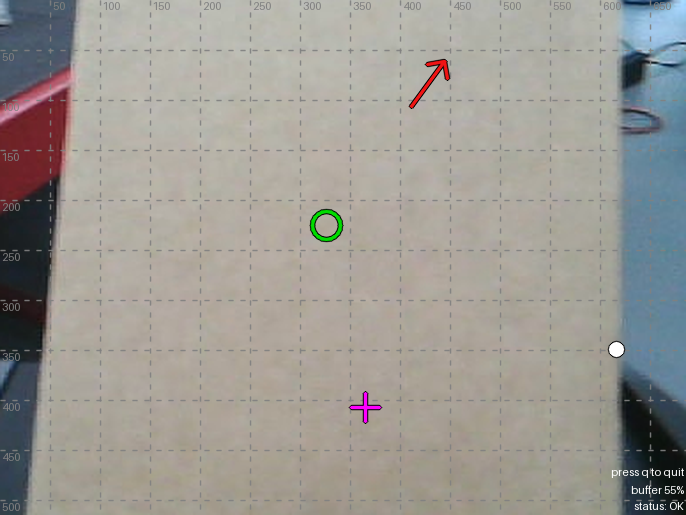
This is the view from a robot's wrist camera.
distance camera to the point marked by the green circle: 79 mm
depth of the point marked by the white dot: 79 mm
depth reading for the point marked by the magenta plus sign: 78 mm
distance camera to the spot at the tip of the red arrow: 80 mm
